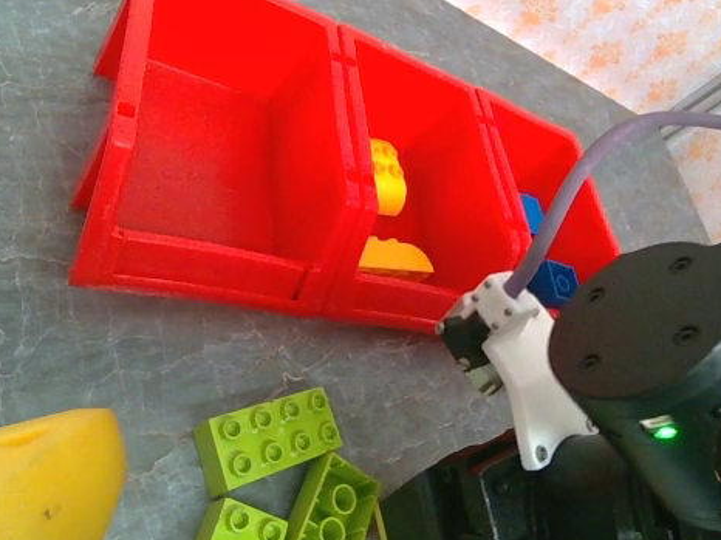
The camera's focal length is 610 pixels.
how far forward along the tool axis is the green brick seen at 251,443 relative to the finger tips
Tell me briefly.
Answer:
About 13.2 cm.
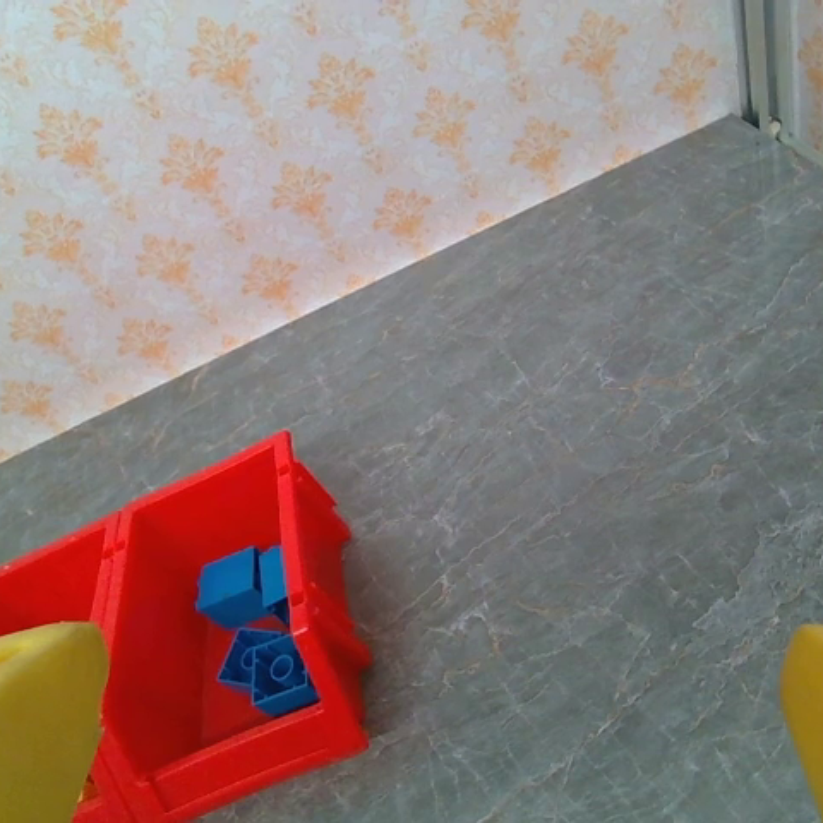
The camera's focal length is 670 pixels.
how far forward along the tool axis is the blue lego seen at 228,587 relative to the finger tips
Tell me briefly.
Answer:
About 24.7 cm.
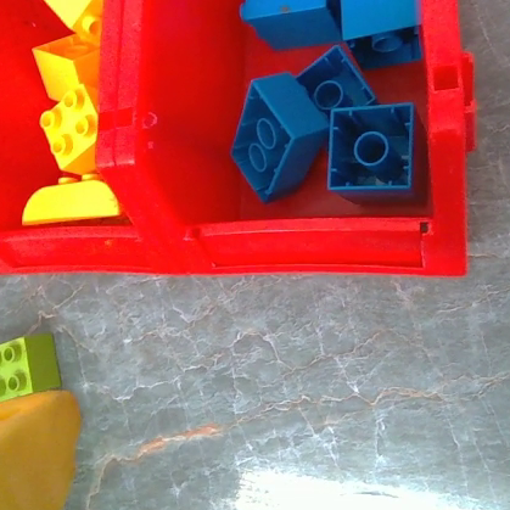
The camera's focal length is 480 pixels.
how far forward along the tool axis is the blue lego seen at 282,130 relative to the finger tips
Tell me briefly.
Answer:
About 12.6 cm.
